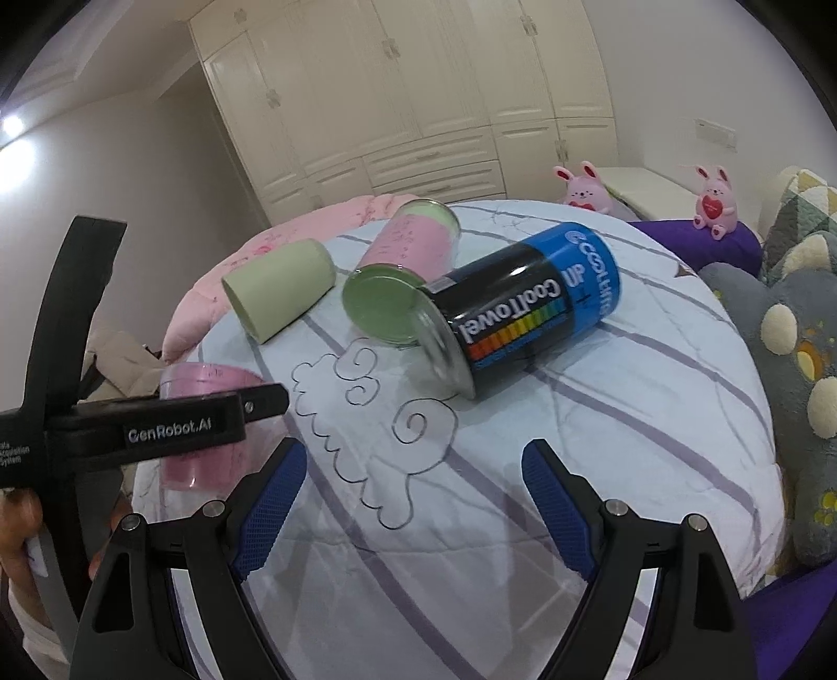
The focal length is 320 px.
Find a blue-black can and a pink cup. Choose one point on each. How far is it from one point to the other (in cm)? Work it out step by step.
Blue-black can: pixel (498, 310), depth: about 13.9 cm
Pink cup: pixel (216, 468), depth: about 13.4 cm
Difference across the image: about 15.7 cm
Depth difference = 13.9 - 13.4 = 0.5 cm
Distance = sqrt(difference across the image^2 + depth difference^2) = sqrt(15.7^2 + 0.5^2) = 15.7 cm
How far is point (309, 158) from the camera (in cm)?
166.4
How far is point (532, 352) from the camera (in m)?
0.15
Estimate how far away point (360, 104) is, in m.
1.42
